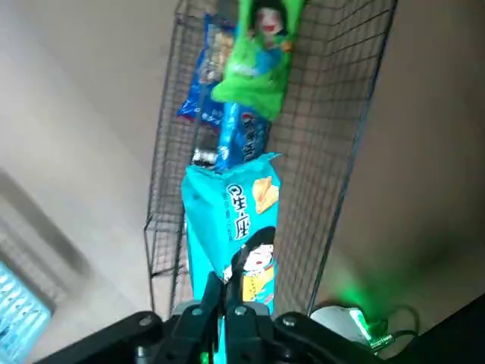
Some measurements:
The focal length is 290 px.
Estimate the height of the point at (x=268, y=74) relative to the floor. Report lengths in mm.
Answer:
Approximately 388 millimeters
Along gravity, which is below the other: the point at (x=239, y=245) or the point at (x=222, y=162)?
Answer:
The point at (x=222, y=162)
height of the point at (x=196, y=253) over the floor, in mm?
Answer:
Approximately 464 millimeters
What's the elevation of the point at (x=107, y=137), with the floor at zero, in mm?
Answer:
Approximately 0 millimeters
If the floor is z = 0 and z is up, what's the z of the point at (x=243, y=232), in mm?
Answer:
Approximately 473 millimeters
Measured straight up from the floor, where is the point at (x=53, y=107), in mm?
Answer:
Approximately 0 millimeters
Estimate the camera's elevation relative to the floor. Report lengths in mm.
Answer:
Approximately 614 millimeters
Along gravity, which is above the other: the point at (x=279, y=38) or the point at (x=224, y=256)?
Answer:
The point at (x=224, y=256)
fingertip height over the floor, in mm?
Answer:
Approximately 475 millimeters
